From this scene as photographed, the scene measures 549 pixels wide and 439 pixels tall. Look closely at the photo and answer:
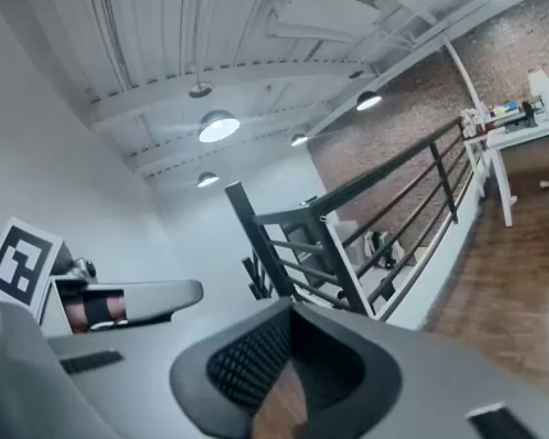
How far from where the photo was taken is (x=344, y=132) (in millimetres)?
5453

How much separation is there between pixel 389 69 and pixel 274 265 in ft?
16.102

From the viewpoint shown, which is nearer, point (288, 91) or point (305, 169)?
point (288, 91)

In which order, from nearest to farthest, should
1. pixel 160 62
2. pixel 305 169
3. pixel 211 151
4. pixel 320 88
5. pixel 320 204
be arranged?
pixel 320 204
pixel 160 62
pixel 320 88
pixel 211 151
pixel 305 169

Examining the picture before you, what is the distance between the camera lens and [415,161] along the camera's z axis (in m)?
4.028

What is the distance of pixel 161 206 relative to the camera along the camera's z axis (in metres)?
5.082

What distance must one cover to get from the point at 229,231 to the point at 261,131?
3290 millimetres

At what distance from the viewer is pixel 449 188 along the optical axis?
1319 mm

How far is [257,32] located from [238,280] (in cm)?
594.2

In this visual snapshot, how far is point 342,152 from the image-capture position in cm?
590.5

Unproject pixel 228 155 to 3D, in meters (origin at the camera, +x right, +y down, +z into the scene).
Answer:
(-1.475, -1.991, 5.826)

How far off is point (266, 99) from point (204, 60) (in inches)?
80.85

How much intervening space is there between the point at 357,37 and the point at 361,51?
0.614 meters

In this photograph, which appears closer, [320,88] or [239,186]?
[239,186]

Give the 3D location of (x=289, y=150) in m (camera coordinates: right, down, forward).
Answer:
(0.539, -2.508, 6.702)

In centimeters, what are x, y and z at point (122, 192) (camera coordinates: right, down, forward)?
(-243.9, -37.0, 267.6)

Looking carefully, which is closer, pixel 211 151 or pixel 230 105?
pixel 230 105

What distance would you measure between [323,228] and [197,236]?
5.273 meters

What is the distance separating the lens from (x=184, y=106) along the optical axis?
283.4cm

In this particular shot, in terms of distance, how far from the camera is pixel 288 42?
218.7 cm

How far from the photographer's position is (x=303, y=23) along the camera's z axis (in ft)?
4.941

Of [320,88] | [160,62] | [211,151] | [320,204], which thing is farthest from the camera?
[211,151]

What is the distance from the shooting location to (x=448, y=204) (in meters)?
1.361
